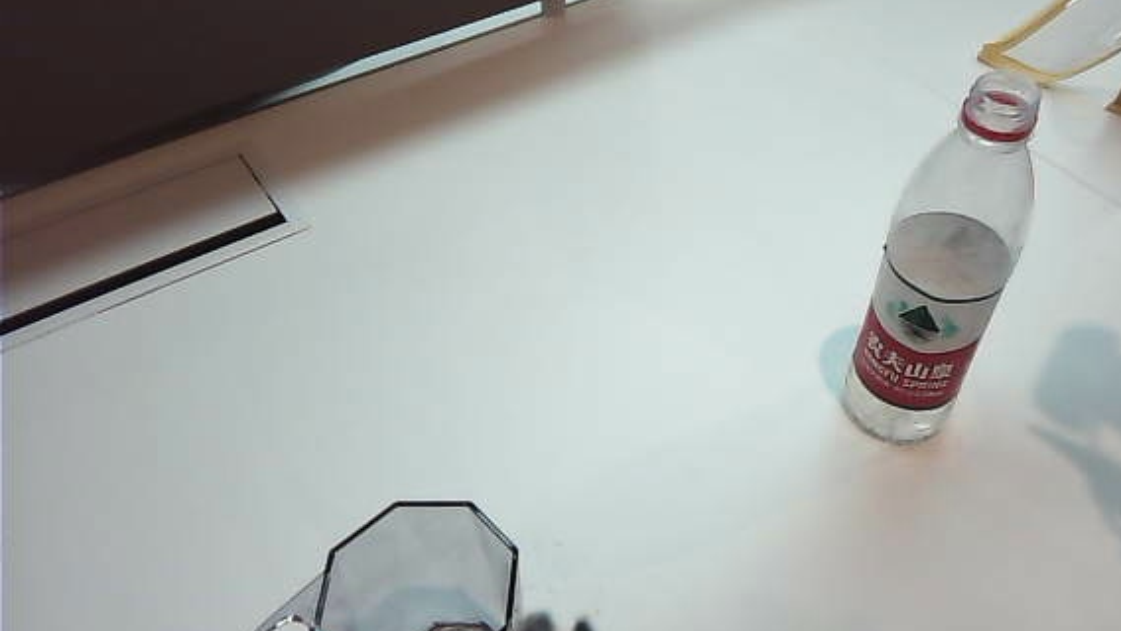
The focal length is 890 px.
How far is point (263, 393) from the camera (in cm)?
55.1
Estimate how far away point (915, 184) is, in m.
0.437
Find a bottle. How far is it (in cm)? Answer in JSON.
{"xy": [960, 215], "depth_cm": 41.9}
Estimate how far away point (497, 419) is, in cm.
54.1
